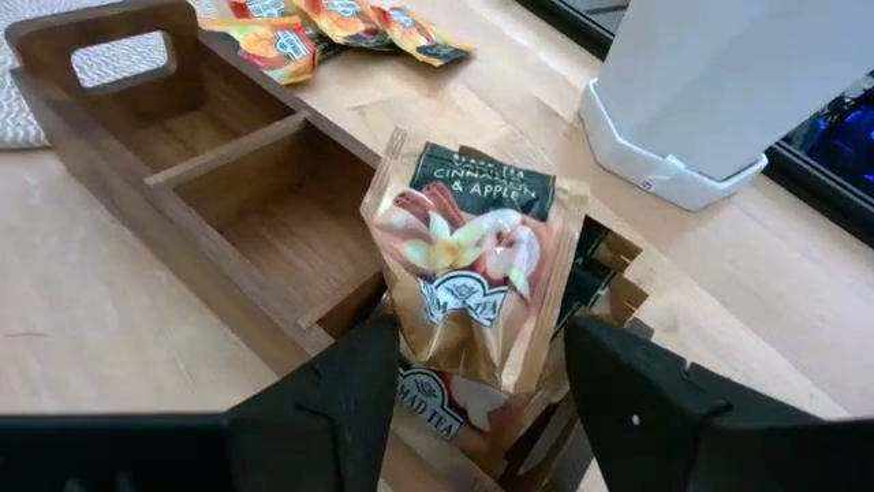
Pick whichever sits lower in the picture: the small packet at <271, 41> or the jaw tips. the jaw tips
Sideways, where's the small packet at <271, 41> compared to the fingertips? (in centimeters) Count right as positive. -12.0
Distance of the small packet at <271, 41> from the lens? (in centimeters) 28.4
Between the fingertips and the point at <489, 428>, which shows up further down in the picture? the point at <489, 428>
